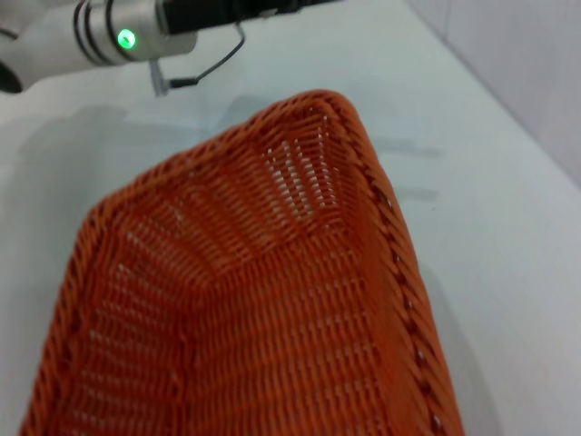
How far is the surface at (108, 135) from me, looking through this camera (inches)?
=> 24.8 in.
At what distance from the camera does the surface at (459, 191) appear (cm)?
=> 49.3 cm.
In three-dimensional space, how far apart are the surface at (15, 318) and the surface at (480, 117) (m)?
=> 0.476 m.
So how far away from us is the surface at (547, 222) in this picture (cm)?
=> 45.7 cm.
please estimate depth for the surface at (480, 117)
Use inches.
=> 22.7 in.
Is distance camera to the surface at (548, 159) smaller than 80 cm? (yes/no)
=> Yes.
